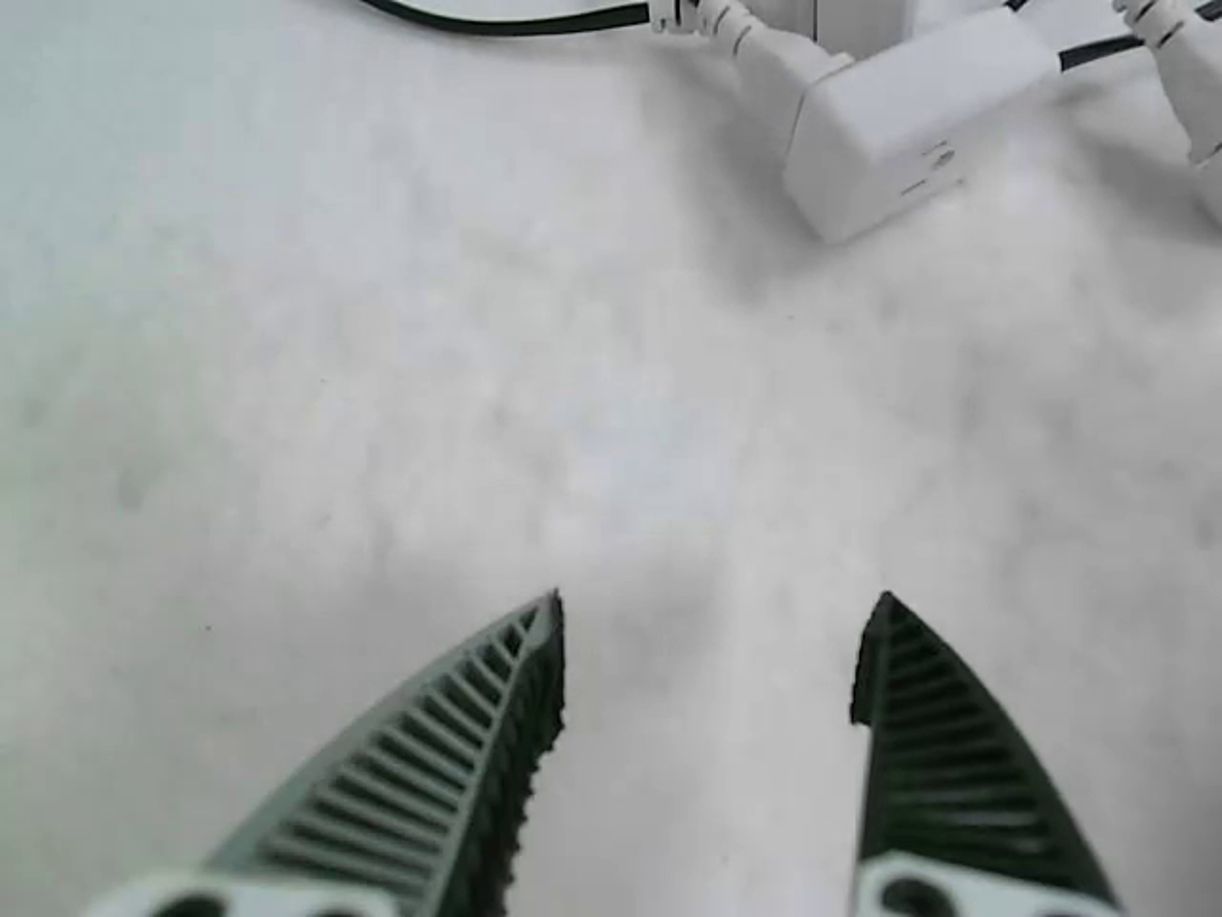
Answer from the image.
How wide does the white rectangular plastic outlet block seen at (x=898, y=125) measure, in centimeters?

I'd say 3.2 centimeters.

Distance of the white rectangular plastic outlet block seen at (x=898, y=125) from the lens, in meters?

Roughly 0.161 meters.

